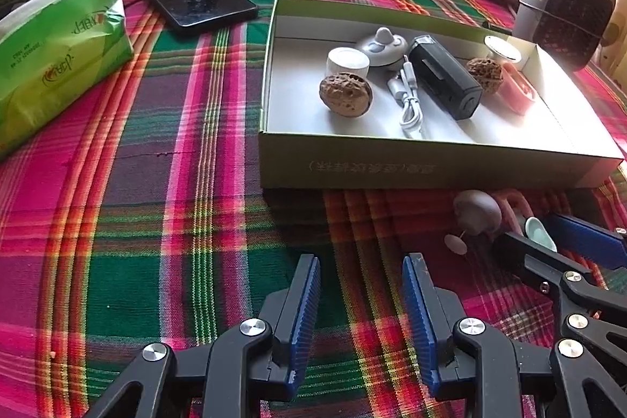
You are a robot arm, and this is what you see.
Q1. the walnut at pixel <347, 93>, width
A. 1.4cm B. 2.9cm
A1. B. 2.9cm

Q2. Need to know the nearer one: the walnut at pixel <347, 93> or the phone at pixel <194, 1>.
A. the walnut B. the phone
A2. A. the walnut

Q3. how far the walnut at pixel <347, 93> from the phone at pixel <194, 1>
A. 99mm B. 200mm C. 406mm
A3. B. 200mm

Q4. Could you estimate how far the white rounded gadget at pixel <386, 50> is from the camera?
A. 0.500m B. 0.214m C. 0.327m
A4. B. 0.214m

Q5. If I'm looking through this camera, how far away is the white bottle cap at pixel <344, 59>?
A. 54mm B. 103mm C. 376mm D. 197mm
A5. D. 197mm

